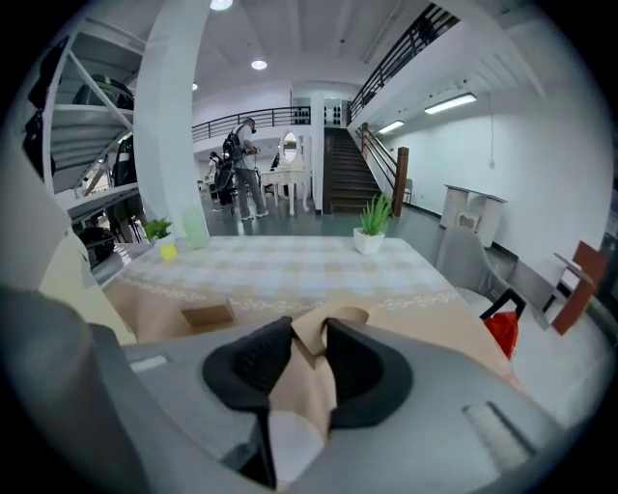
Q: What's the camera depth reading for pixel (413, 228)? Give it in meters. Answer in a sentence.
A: Its depth is about 2.034 metres.
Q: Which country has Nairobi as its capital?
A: Kenya
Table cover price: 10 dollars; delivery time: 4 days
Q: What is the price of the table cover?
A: The table cover costs 10 dollars.
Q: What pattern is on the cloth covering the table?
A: A pale checked pattern
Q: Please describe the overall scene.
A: A gripper is held over a covered table in a large white-walled room, with brown paper or cardboard between its black fingers. Behind the table are a staircase with dark railings, an upper level, and people standing near some white furniture. Metal shelving stands on the left, and a grey chair is on the right.
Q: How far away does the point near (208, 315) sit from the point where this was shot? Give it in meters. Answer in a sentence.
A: I'd estimate 0.144 metres.
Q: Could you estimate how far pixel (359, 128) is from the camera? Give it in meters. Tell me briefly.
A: Estimated at 3.885 metres.
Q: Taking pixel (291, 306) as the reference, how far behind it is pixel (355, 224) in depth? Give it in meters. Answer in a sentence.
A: It's 1.930 metres deeper.
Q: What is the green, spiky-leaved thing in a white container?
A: A potted plant
